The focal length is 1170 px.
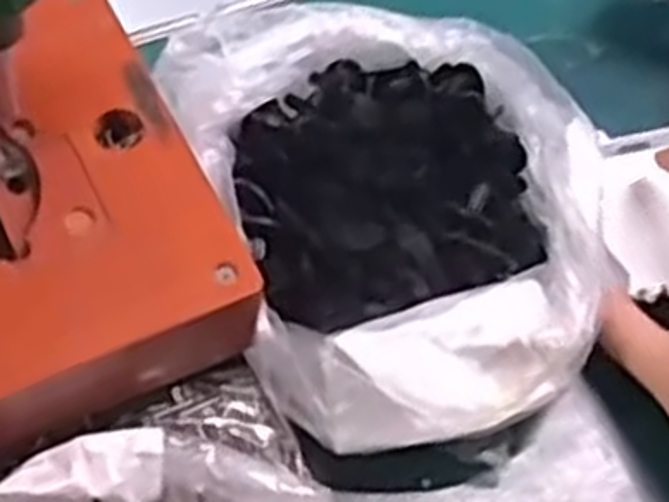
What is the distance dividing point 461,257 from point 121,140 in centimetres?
12.7

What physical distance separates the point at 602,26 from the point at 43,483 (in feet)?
1.060

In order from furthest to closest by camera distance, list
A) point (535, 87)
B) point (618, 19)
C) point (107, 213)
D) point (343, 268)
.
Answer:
point (618, 19) → point (535, 87) → point (343, 268) → point (107, 213)

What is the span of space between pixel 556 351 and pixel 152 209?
0.143m

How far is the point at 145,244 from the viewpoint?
1.242ft

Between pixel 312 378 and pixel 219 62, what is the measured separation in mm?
144

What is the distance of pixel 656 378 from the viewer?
423 millimetres

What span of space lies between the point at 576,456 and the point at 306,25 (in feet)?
0.638

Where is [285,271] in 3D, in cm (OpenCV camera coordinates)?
(-1.8, 0.7, 41.9)

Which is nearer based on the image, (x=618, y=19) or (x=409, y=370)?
(x=409, y=370)

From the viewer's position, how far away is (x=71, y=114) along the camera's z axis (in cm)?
39.6

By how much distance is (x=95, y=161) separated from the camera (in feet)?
1.276

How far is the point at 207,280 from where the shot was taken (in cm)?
37.7

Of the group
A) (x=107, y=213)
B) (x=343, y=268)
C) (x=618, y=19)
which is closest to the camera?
(x=107, y=213)

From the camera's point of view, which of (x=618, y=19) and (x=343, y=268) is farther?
(x=618, y=19)

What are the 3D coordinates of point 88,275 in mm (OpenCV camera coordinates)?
(-80, 8, 375)

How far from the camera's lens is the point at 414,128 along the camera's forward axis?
0.457 meters

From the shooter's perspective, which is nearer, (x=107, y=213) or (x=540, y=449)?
(x=107, y=213)

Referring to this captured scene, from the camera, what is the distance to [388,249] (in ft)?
1.395

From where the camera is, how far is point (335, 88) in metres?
0.478

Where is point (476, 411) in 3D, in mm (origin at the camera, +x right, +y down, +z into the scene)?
(45, 51, 396)

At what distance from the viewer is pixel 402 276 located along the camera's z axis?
0.421 meters

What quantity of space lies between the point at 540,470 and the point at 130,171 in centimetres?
17.8
